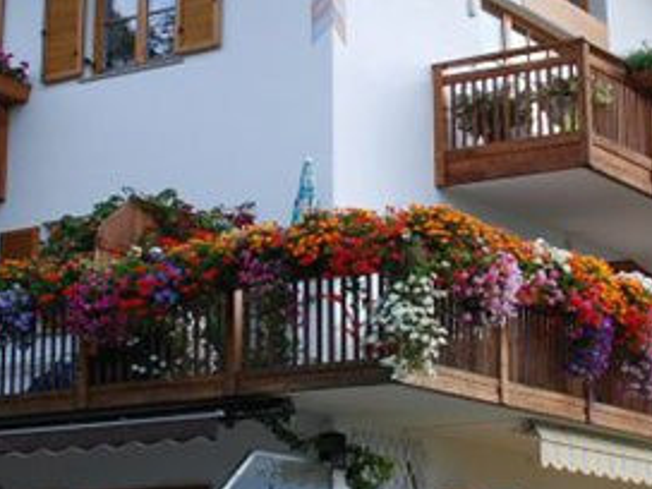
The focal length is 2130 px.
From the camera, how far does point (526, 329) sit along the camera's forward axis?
1852cm

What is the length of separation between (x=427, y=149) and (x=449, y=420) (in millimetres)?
2818

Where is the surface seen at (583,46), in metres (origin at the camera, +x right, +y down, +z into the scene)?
(2.37, -1.82, 19.52)

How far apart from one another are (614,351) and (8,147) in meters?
6.44

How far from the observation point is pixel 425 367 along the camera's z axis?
16.7 metres

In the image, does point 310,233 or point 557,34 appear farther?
point 557,34

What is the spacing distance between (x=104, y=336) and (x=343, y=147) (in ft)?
9.41

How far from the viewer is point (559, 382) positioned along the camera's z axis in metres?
18.9

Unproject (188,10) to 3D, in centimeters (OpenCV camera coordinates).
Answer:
(-131, -223, 2044)

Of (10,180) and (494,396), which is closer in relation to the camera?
(494,396)

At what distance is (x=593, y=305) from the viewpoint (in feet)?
60.4

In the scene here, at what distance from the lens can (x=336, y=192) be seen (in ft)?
62.7

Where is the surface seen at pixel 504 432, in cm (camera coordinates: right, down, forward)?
(164, 172, 1954)

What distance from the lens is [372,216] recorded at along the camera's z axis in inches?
670

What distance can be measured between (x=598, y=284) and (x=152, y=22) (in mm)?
5287

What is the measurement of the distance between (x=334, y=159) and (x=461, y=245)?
2474 millimetres

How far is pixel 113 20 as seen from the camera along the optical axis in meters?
21.1

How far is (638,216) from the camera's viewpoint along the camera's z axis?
2197cm

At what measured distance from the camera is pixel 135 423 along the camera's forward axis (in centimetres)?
1771

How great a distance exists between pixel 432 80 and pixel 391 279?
13.1 ft
